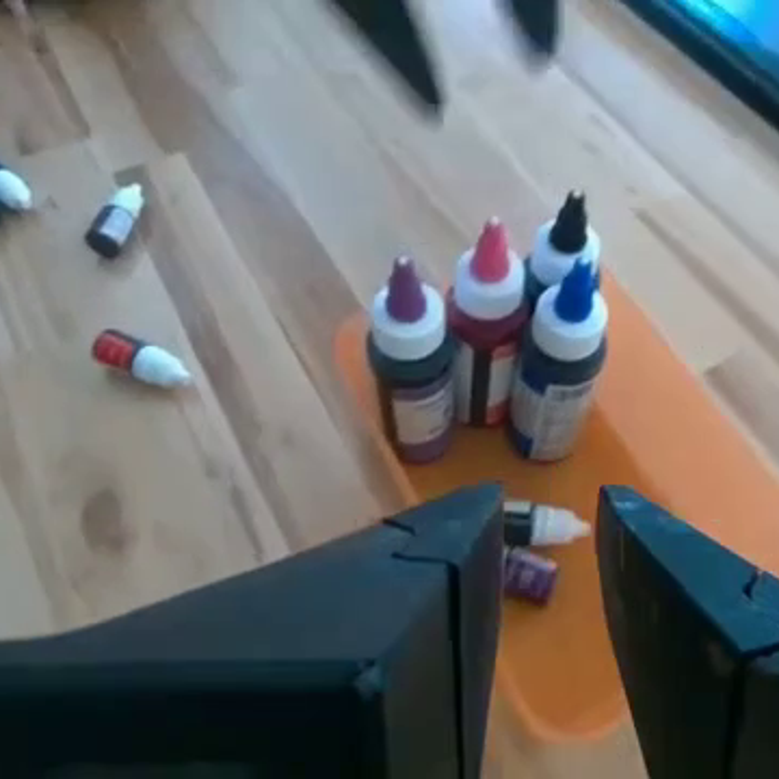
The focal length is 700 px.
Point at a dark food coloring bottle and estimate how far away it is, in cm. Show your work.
Pixel: (414, 347)
Edge pixels: (373, 369), (455, 350)
Size in the image = sqrt((455 - 373)**2 + (369 - 350)**2) = 84 px
True size ~ 3.2 cm
Distance = focal length * true size / size in the image = 700 * 3.2 / 84 = 26.7 cm
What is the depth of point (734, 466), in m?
0.345
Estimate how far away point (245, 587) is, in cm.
6.2
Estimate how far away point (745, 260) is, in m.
0.421
